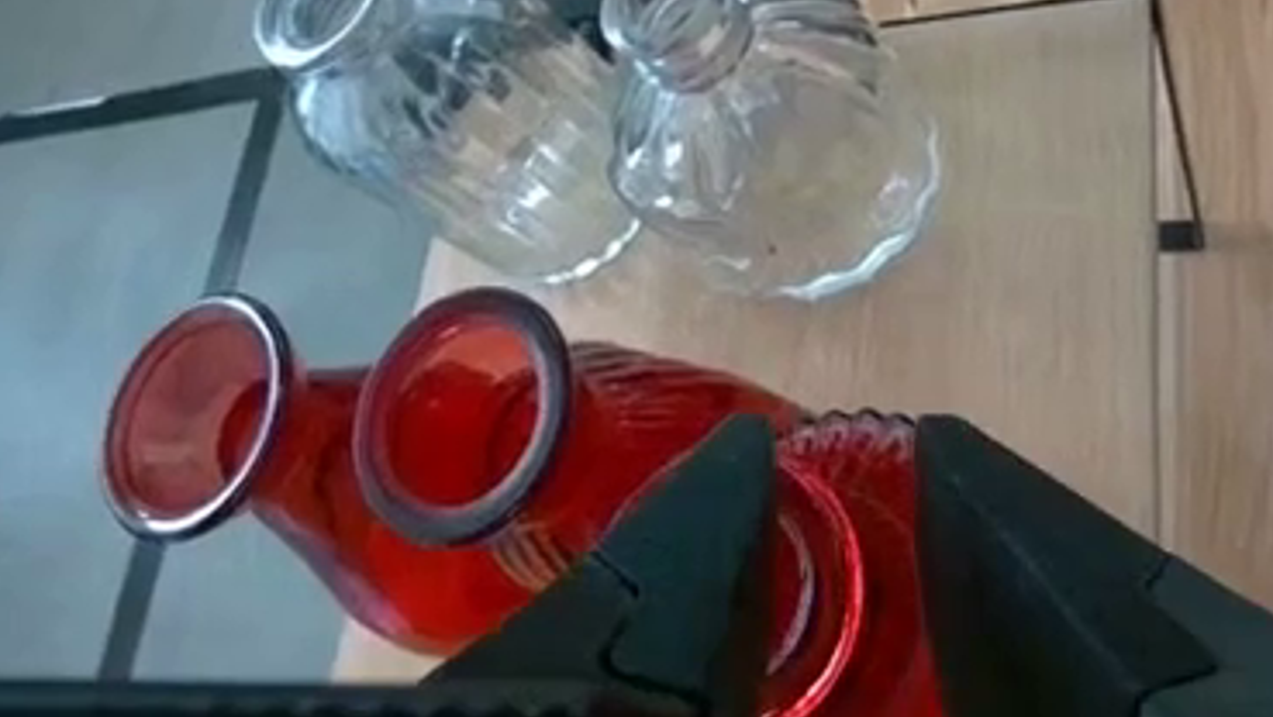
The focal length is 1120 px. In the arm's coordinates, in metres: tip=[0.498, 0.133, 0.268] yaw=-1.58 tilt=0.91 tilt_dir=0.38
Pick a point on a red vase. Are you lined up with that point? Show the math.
Red vase: at (232, 429)
Going straight down, the gripper lands at: (1204, 712)
Offset right in the image ≈ -0.121 m
Offset up in the image ≈ 0.028 m
Image right, in the arm's axes = (cos(yaw), sin(yaw)) = (cos(-1.58), sin(-1.58)) = (-0.009, -1.000)
Image up, in the arm's axes = (-sin(yaw), cos(yaw)) = (1.000, -0.009)
Move = offset right × image right + offset up × image up = -0.121 × (-0.009, -1.000) + 0.028 × (1.000, -0.009) = (0.029, 0.121) m
New position = tip + move = (0.498, 0.133) + (0.029, 0.121) = (0.527, 0.254) m
Distance to move = √(0.029² + 0.121²) = 0.124 m
Lined up (within 0.02 m)? 0.124 ≥ 0.02, so no
